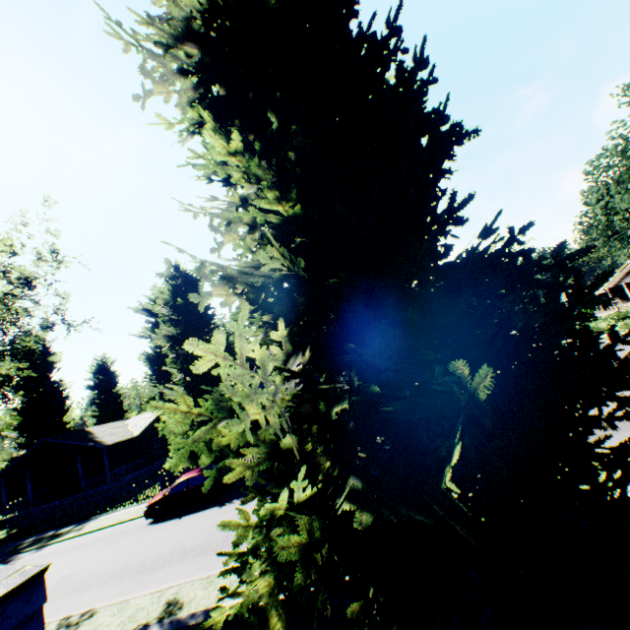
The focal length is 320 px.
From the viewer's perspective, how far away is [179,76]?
5.76m

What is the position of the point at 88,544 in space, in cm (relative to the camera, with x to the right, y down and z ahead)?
(-1151, 1166, 1598)

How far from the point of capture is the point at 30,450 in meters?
28.4

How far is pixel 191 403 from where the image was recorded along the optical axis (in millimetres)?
4168

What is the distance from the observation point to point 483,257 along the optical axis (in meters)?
4.54

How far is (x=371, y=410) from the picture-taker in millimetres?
4383

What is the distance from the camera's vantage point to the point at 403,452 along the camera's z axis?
3.71 metres

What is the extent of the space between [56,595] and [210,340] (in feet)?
48.4

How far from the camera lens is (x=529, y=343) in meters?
3.51

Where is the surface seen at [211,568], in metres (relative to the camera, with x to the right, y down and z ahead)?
(-3.19, 7.78, 9.67)

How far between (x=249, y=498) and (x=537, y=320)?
202 inches

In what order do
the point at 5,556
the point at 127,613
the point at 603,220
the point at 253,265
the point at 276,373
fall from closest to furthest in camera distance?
the point at 276,373, the point at 253,265, the point at 127,613, the point at 5,556, the point at 603,220

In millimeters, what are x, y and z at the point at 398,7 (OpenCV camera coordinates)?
(1372, -5074, 5195)

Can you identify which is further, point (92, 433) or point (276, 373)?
point (92, 433)

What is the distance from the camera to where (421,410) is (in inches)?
135

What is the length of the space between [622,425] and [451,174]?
11.6 m

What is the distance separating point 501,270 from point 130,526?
21.4 metres

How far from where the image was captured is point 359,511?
2.70 meters

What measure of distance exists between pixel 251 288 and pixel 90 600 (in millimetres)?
12311

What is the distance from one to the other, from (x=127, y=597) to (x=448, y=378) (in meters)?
12.1

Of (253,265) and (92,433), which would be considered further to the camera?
(92,433)

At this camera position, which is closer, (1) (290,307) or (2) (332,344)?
(1) (290,307)

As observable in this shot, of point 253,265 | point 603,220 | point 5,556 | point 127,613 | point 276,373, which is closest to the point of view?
point 276,373
